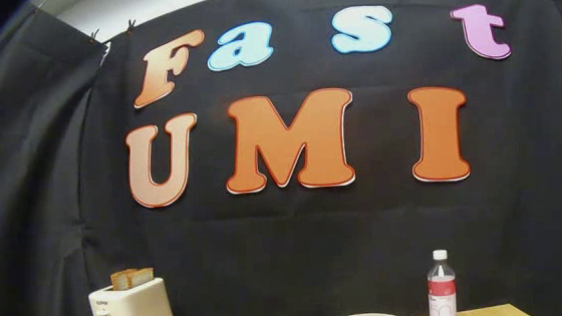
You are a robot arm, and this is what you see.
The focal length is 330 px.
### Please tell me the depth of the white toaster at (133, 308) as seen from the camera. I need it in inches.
22.4

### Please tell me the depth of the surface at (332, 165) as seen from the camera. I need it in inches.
32.9

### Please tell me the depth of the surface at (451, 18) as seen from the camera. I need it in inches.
34.8

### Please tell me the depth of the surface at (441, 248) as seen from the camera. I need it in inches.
27.8

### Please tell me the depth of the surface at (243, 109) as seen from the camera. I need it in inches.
37.5

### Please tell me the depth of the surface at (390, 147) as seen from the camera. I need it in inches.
31.8

